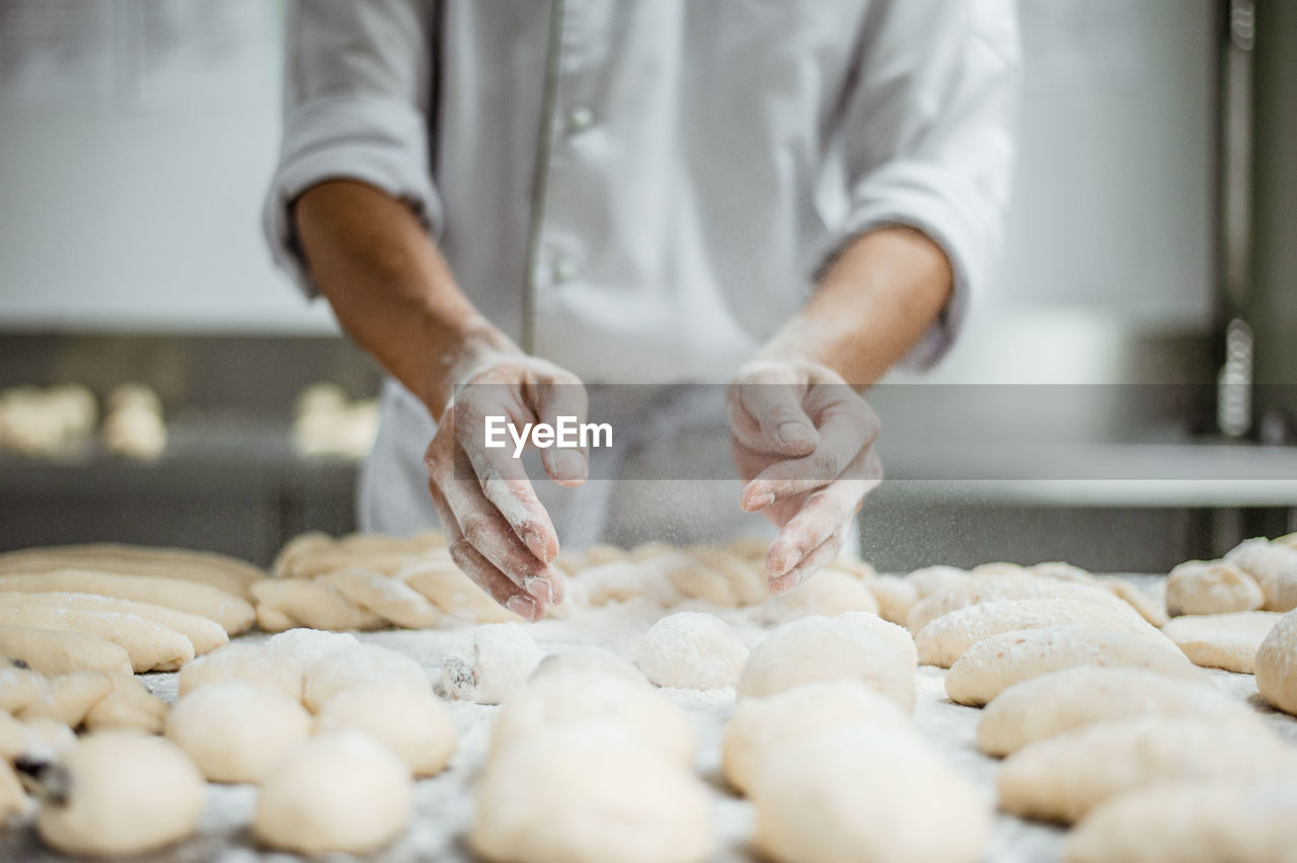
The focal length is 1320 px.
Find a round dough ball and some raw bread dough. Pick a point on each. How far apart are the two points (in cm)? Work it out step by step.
Round dough ball: at (596, 705), depth ≈ 69.7 cm
Raw bread dough: at (1098, 705), depth ≈ 69.6 cm
Gap across the image ≈ 26.5 cm
Depth gap = 69.7 - 69.6 = 0.1 cm
Total distance = sqrt(gap across the image^2 + depth gap^2) = sqrt(26.5^2 + 0.1^2) = 26.5 cm
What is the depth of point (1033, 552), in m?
0.955
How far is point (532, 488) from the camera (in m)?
0.902
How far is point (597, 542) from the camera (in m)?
1.023
